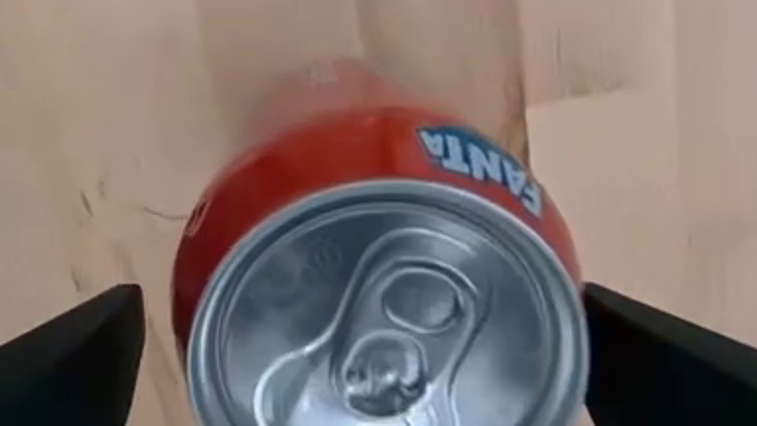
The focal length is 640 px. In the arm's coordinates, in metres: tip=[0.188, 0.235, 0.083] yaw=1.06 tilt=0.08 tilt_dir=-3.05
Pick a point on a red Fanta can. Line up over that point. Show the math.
Red Fanta can: pixel (385, 334)
Going straight down, the gripper lands at: (360, 305)
Error right in the picture ≈ 0.002 m
Error up in the picture ≈ 0.007 m, after correcting for the viewing angle (in raw pixels, the point is below the landing spot)
Picture right, in the arm's axes = (cos(yaw), sin(yaw)) = (cos(1.06), sin(1.06)) = (0.489, 0.872)
Picture up, in the arm's axes = (-sin(yaw), cos(yaw)) = (-0.872, 0.489)
Move = error right × picture right + error up × picture up = 0.002 × (0.489, 0.872) + 0.007 × (-0.872, 0.489) = (-0.005, 0.005) m
New position = tip + move = (0.188, 0.235) + (-0.005, 0.005) = (0.183, 0.240) m
Length of the move = √((-0.005)² + 0.005²) = 0.007 m
Lined up to begin with (within 0.02 m)? 0.007 < 0.02, so yes
